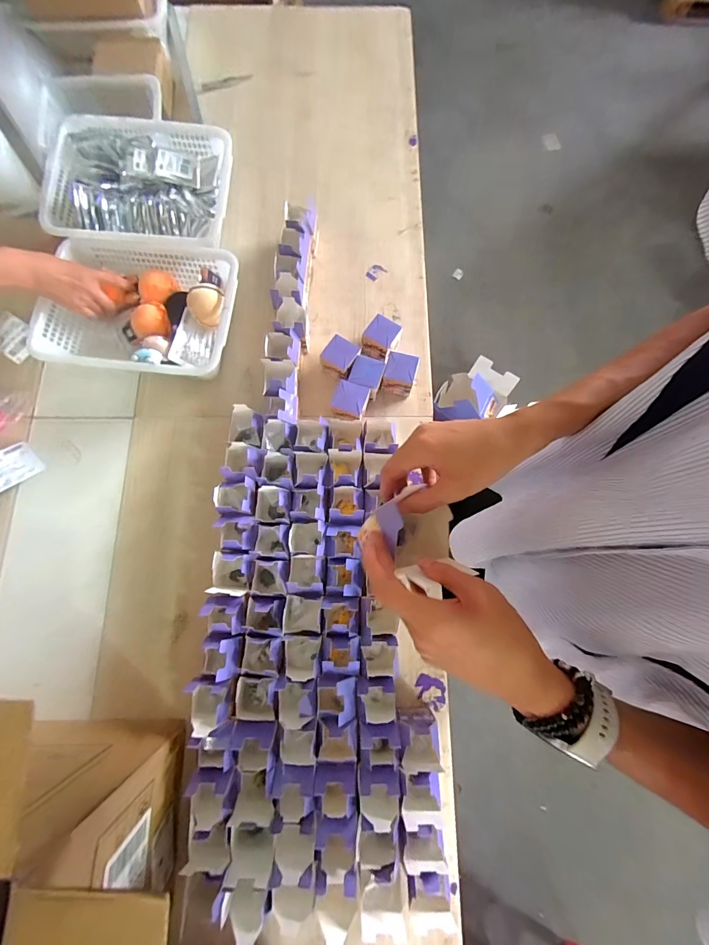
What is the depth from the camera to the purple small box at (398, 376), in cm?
75.0
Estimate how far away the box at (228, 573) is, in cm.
64.6
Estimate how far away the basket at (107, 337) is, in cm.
74.4
